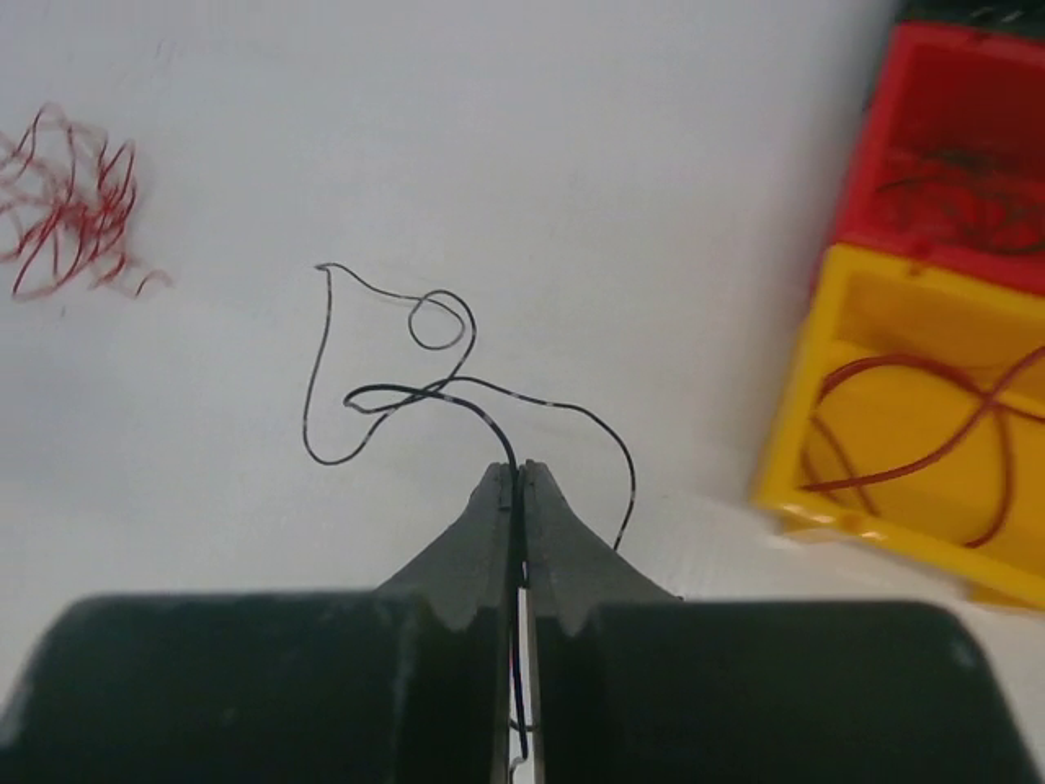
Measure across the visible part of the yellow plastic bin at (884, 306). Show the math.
Actual span ≈ 11.8 cm
Edges: (898, 552), (975, 280)
Apparent span = √((975 − 898)² + (552 − 280)²) = 283 px
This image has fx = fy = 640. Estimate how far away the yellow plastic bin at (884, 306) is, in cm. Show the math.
Distance from the camera = focal length × actual span / apparent span = 640 × 11.8 / 283 = 26.7 cm
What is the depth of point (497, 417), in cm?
35.5
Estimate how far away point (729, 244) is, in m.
0.36
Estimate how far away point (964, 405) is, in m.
0.32
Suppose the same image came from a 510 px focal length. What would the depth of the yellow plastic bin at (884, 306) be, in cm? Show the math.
Distance from the camera = focal length × actual span / apparent span = 510 × 11.8 / 283 = 21.3 cm
